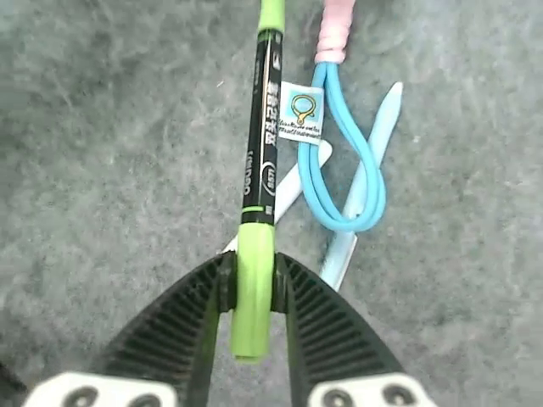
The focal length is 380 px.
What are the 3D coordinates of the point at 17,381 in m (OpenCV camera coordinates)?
(-0.142, 0.097, 0.206)

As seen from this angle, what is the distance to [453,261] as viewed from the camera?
0.235 m

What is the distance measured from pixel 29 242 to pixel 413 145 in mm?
213

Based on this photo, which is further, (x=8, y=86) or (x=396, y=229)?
(x=396, y=229)

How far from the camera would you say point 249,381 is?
0.227 m

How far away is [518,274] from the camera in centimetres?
24.3

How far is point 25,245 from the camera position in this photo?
197 mm

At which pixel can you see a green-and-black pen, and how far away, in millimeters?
[262, 160], 137 millimeters

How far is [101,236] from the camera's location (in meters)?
0.202

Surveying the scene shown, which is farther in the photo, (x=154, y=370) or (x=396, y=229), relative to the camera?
(x=396, y=229)

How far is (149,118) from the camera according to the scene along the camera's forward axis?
196 mm

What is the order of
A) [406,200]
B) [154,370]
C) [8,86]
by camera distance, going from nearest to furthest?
[154,370] → [8,86] → [406,200]

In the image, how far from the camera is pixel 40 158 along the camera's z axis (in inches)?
7.55

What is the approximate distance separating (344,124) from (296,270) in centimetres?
9.7

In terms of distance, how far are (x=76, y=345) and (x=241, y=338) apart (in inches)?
5.36

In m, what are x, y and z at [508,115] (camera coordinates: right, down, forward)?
(0.134, -0.052, 0.224)

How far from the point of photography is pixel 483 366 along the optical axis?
0.817 ft

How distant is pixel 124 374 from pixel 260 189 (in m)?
0.073

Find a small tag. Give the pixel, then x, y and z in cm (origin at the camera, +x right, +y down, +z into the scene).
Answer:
(302, 123), at (1.2, -4.1, 19.3)
